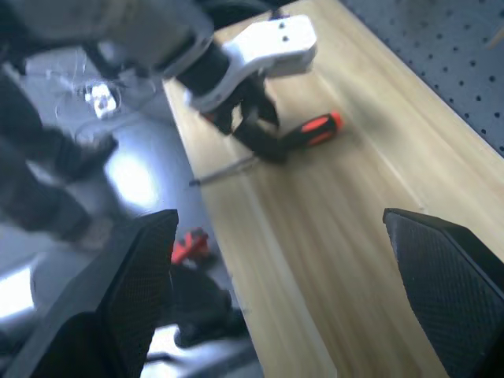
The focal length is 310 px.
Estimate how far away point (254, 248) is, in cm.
29.4
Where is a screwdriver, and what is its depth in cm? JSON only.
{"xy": [320, 129], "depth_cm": 32.9}
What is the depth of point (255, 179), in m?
0.331
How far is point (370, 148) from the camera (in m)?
0.331
